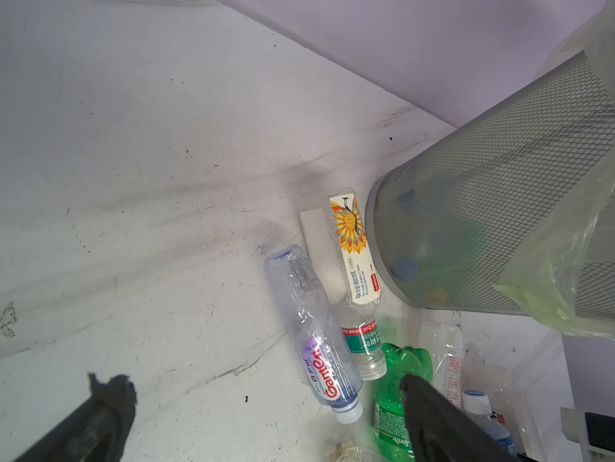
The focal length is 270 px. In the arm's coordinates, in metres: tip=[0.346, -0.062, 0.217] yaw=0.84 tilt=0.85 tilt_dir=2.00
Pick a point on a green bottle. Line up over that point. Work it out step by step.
Green bottle: at (388, 421)
Going straight down, the gripper lands at: (188, 346)
Error right in the image ~ 0.224 m
Error up in the image ~ -0.081 m
Image right, in the arm's axes = (cos(yaw), sin(yaw)) = (cos(0.84), sin(0.84)) = (0.667, 0.745)
Image up, in the arm's axes = (-sin(yaw), cos(yaw)) = (-0.745, 0.667)
Move = error right * image right + error up * image up = 0.224 * (0.667, 0.745) + (-0.081) * (-0.745, 0.667) = (0.210, 0.113) m
Goal = tip + move = (0.346, -0.062) + (0.210, 0.113) = (0.556, 0.051) m
Length of the move = sqrt(0.210**2 + 0.113**2) = 0.238 m
Lined up already (within 0.02 m)? 0.238 >= 0.02, so no
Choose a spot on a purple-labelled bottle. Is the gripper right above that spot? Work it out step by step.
Purple-labelled bottle: at (313, 334)
Going straight down, the gripper lands at: (188, 346)
Error right in the image ~ 0.115 m
Error up in the image ~ 0.011 m
Image right, in the arm's axes = (cos(yaw), sin(yaw)) = (cos(0.84), sin(0.84)) = (0.667, 0.745)
Image up, in the arm's axes = (-sin(yaw), cos(yaw)) = (-0.745, 0.667)
Move = error right * image right + error up * image up = 0.115 * (0.667, 0.745) + 0.011 * (-0.745, 0.667) = (0.069, 0.093) m
Goal = tip + move = (0.346, -0.062) + (0.069, 0.093) = (0.415, 0.031) m
Length of the move = sqrt(0.069**2 + 0.093**2) = 0.116 m
Lined up (within 0.02 m)? 0.116 >= 0.02, so no
